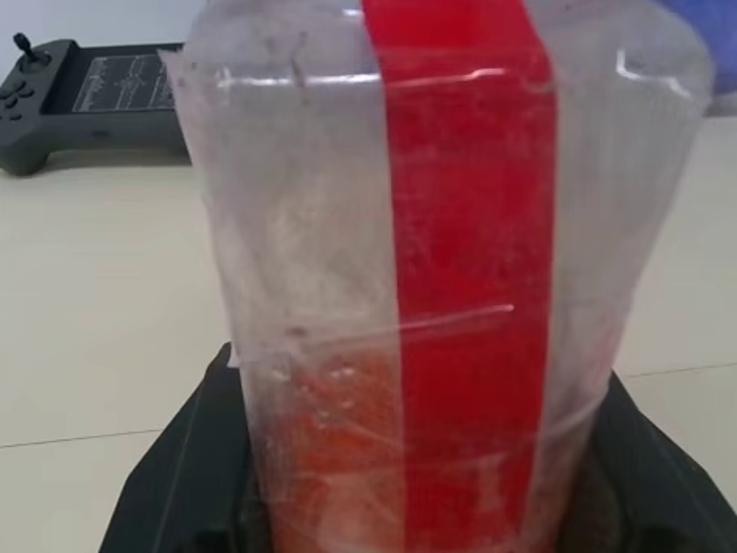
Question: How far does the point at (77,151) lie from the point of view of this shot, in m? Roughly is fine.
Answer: ~0.38 m

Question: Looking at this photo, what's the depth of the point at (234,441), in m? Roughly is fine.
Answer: ~0.06 m

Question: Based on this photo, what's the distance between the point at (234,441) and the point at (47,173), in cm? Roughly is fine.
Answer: ~35 cm

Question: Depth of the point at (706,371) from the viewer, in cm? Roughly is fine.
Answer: ~20 cm

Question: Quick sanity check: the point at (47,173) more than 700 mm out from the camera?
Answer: No

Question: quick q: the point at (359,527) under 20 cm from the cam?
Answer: Yes

